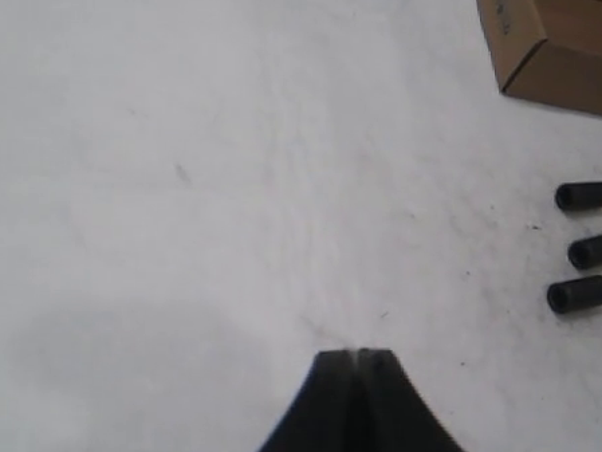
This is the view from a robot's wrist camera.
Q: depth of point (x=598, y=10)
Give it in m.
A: 0.556 meters
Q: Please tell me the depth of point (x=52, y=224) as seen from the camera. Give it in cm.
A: 29.8 centimeters
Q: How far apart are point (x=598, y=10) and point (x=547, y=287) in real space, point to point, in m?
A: 0.315 meters
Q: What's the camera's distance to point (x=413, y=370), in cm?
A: 31.0 centimeters
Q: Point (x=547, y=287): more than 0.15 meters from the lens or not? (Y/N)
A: Y
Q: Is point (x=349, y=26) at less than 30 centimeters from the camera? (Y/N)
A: N
